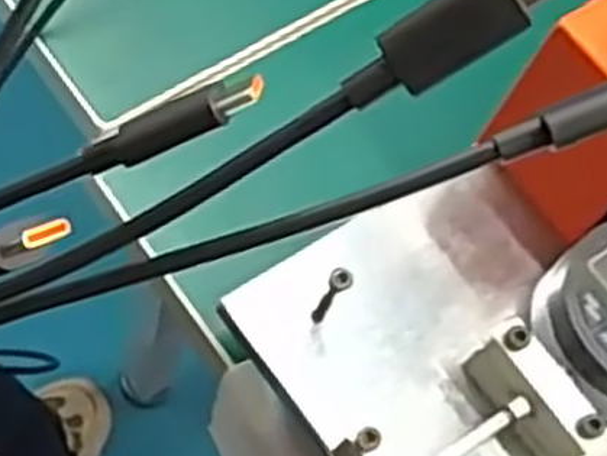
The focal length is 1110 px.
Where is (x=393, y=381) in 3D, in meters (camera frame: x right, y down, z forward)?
(0.026, 0.046, 0.337)

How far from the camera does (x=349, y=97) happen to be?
173mm

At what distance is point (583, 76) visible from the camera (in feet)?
1.078

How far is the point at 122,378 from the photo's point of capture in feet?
3.569

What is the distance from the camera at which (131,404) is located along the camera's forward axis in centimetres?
108.6

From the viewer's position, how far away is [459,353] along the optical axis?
343mm

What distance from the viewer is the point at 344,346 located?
1.113ft

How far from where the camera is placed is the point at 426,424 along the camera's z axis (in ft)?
1.100

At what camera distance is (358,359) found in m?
0.339

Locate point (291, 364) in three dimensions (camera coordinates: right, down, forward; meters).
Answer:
(-0.004, 0.041, 0.336)

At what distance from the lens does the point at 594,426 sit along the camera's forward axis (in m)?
0.311
